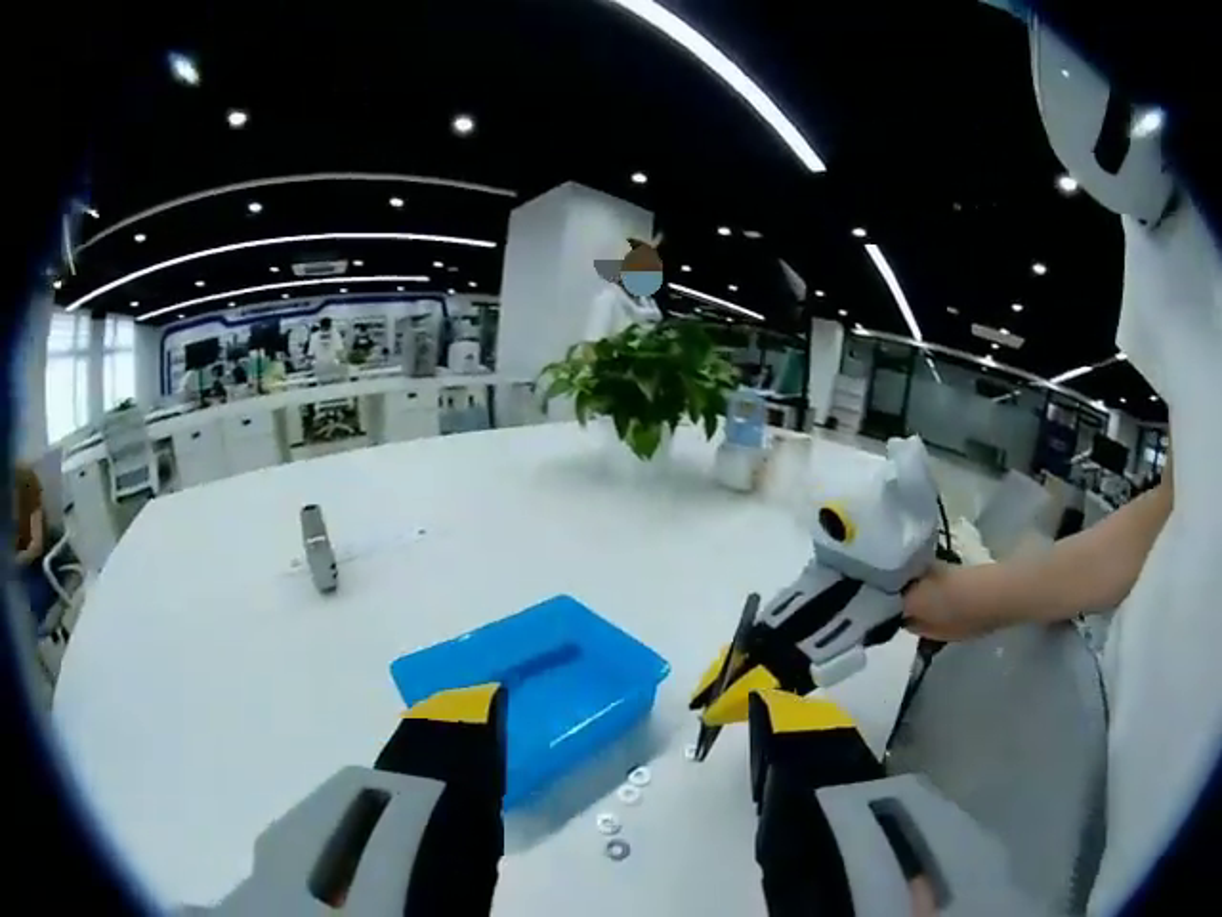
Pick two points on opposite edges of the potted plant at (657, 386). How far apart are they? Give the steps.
Real size ≈ 31.9 cm
Opposite edges: (575, 413), (728, 364)
Size in the image = √((728 - 575)² + (413 - 364)²) = 161 px
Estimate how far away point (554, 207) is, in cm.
256.0
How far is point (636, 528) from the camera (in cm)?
60.8
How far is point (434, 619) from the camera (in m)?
0.35
